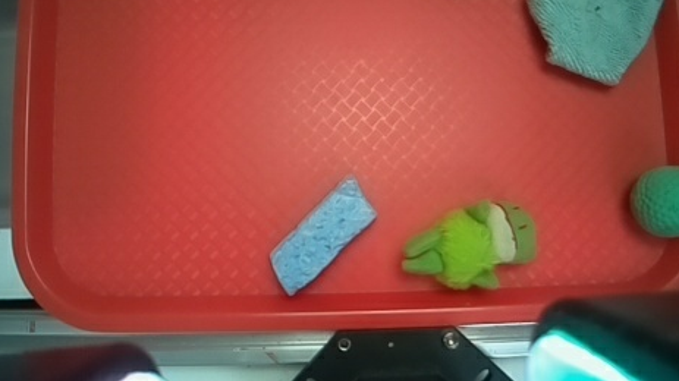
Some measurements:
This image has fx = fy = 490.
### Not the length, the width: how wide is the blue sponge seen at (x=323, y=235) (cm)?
around 2.7 centimetres

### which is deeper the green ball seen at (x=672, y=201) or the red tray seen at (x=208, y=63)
the red tray

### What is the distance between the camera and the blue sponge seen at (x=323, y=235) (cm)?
around 26.8 centimetres

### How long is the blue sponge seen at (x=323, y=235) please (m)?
around 0.068 metres

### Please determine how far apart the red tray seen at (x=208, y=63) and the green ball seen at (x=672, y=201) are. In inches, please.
around 10.8 inches

